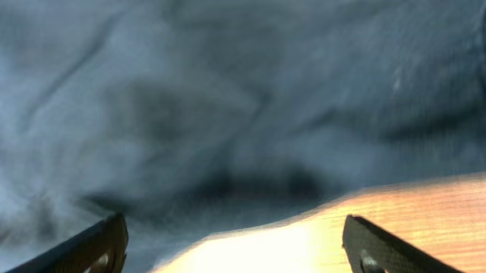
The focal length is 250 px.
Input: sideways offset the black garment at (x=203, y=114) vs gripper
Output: Left 1.7 cm.
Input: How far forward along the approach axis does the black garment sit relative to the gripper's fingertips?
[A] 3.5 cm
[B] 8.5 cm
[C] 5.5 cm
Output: [A]
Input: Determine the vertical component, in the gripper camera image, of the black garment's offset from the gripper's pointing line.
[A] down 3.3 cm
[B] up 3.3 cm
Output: [B]
